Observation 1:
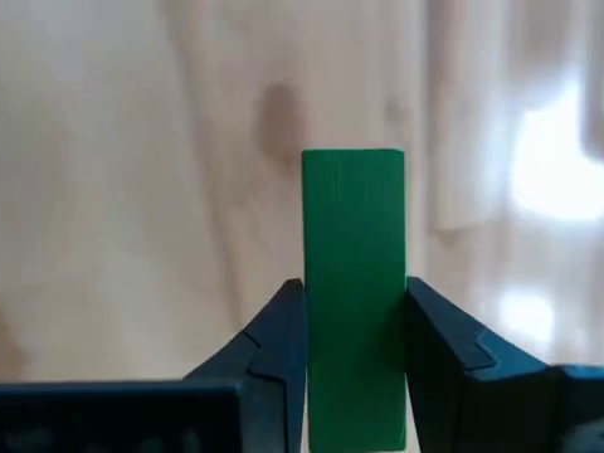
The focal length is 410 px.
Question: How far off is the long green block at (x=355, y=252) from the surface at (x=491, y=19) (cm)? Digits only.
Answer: 14.3

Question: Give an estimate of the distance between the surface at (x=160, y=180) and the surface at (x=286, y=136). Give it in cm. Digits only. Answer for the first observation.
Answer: 4.7

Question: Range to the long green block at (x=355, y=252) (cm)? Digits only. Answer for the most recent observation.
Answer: 9.2

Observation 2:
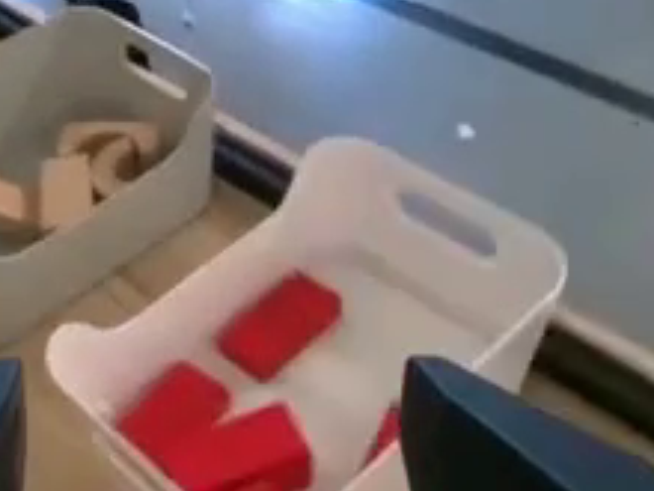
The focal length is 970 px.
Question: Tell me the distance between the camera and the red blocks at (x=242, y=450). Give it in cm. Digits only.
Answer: 42.4

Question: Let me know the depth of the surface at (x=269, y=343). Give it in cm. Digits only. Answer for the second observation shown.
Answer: 48.7

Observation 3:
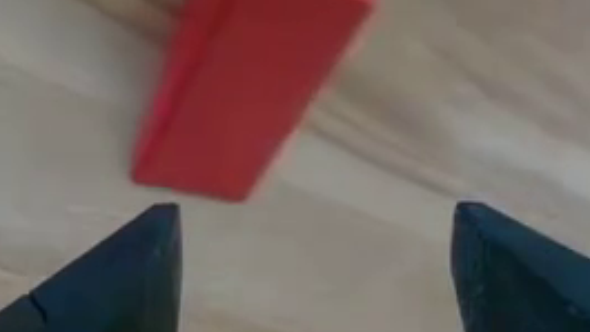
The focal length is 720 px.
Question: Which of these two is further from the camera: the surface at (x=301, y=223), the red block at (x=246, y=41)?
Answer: surface at (x=301, y=223)

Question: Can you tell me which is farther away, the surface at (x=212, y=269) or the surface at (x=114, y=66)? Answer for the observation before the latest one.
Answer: surface at (x=114, y=66)

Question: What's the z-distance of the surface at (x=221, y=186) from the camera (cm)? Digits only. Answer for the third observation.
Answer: 16.7

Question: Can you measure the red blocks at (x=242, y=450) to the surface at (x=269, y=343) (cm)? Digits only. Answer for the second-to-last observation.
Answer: 7.5

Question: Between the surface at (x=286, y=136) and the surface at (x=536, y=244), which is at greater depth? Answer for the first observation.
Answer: surface at (x=536, y=244)

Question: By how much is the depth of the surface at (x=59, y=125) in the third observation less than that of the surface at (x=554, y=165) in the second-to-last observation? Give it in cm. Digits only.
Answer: 191.2

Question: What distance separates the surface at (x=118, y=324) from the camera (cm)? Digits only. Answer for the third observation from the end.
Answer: 14.5

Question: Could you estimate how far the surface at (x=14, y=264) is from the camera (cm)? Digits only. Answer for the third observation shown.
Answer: 16.3

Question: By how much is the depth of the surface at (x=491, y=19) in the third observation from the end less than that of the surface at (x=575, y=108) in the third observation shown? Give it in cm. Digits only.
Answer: 3.0

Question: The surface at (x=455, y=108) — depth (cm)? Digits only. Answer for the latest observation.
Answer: 18.9

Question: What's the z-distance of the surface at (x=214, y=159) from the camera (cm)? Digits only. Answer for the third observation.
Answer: 16.1

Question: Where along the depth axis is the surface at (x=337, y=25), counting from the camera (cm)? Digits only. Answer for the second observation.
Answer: 246.5

